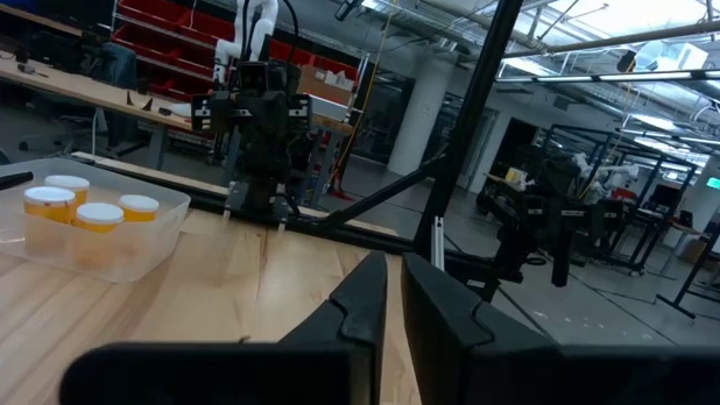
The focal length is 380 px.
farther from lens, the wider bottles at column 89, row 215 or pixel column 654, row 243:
pixel column 654, row 243
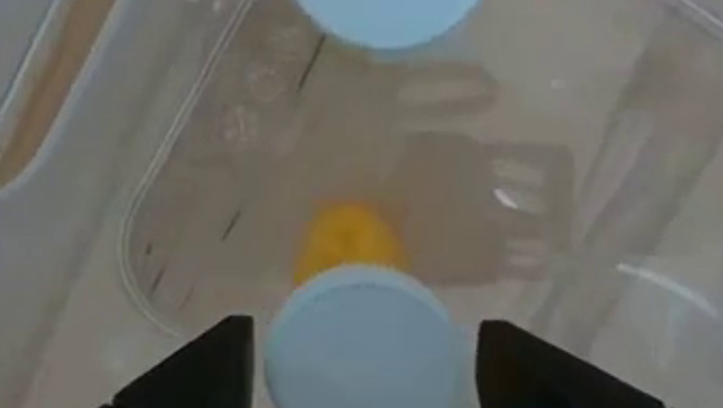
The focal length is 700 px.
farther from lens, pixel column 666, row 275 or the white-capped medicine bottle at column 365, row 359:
pixel column 666, row 275
